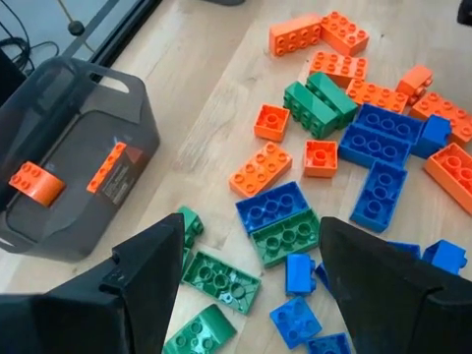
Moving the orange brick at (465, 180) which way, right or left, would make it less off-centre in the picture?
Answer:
left
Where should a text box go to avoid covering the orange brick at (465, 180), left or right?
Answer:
left
